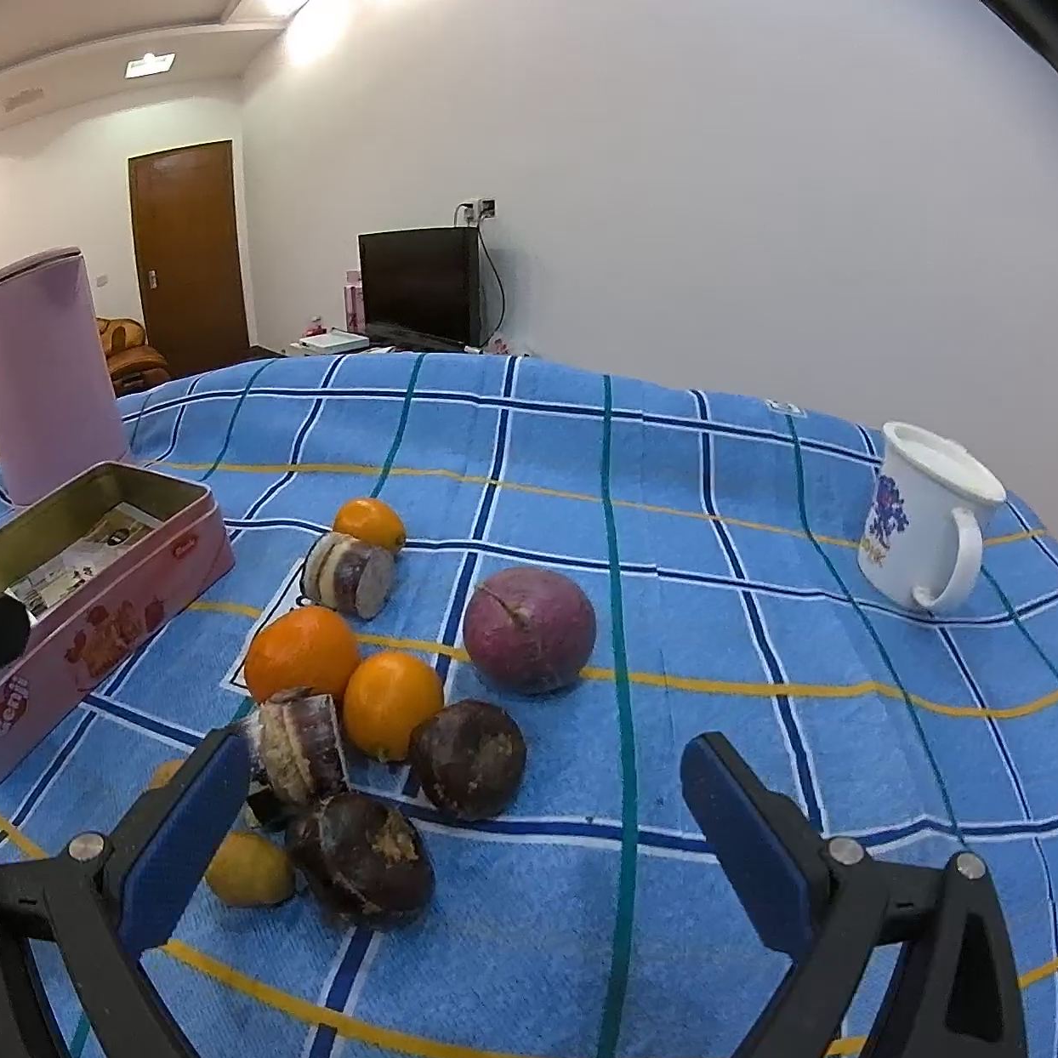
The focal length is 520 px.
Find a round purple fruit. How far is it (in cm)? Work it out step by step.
Position in the image: (531, 630)
Opposite edges: (465, 615), (593, 647)
Span in pixels = √((593 - 465)² + (647 - 615)²) = 132 px
Physical span ≈ 5.0 cm
Depth = focal length · physical span / span in pixels = 520 · 5.0 / 132 = 19.7 cm
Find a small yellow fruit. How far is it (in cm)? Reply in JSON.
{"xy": [250, 868], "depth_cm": 12.9}
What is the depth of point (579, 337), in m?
1.479
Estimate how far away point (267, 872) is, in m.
0.132
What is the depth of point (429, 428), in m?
0.384
